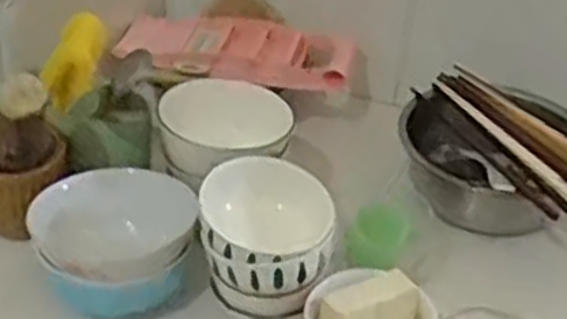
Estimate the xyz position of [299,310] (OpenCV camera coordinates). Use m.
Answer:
(0.013, 0.129, 0.789)

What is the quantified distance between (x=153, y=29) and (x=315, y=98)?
0.22 meters

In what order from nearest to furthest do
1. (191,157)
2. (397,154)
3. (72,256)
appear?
1. (72,256)
2. (191,157)
3. (397,154)

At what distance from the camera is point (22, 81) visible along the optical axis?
2.565 feet

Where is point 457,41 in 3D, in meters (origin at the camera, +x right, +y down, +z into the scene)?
(0.208, -0.141, 1.112)

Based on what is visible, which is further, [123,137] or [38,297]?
[123,137]

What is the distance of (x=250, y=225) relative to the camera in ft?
2.60

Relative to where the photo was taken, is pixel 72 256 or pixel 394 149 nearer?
pixel 72 256

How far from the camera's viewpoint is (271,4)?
1196 mm

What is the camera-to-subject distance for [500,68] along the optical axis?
1111 millimetres

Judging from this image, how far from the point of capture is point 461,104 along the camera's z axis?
1024 mm

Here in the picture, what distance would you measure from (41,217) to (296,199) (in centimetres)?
22.1

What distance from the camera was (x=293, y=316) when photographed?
2.589 feet

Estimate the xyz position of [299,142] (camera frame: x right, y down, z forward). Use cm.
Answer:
(1.8, -2.0, 108.9)

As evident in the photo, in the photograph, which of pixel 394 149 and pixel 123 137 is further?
pixel 394 149

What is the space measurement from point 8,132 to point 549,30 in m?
0.60

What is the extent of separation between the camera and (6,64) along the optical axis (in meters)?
0.91

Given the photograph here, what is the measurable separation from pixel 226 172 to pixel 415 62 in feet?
1.44

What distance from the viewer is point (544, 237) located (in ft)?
3.15

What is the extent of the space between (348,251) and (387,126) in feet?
1.03

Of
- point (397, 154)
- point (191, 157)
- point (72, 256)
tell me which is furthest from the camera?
point (397, 154)

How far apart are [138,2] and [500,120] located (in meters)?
0.51

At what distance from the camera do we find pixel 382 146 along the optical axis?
108.9 cm
